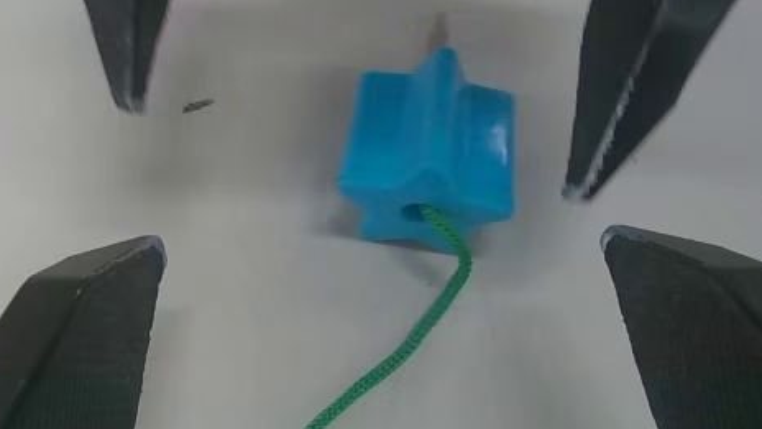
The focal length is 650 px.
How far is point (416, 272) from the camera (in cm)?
12.8
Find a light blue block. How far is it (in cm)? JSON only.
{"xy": [431, 138], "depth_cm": 11.4}
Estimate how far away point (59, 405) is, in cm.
6.5
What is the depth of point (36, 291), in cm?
7.2
